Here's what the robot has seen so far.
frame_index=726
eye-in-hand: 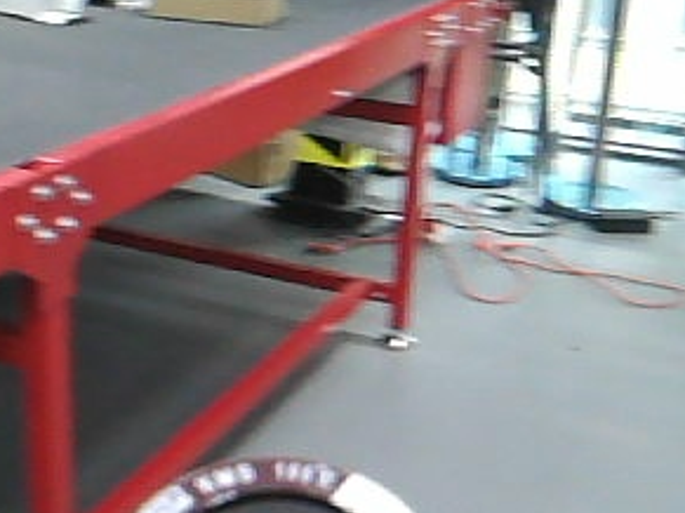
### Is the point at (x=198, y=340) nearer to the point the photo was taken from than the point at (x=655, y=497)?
Nope

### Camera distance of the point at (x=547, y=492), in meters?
2.03

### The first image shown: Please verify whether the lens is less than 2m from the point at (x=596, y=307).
Nope

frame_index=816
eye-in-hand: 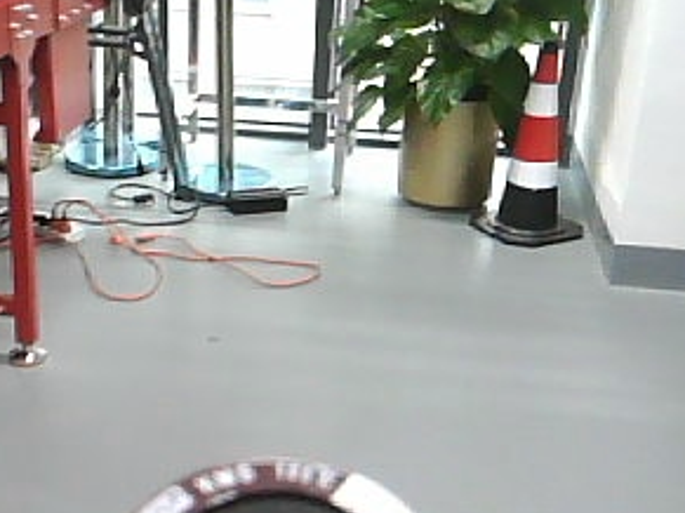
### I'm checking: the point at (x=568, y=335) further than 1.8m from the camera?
Yep

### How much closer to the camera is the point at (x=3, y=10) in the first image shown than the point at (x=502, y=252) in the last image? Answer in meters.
0.95

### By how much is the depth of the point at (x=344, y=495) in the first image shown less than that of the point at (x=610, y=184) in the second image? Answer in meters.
2.88

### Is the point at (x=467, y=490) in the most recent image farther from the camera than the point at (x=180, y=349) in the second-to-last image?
Nope

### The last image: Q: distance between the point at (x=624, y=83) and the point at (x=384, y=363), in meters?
0.98

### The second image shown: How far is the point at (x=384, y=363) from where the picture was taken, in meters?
2.48

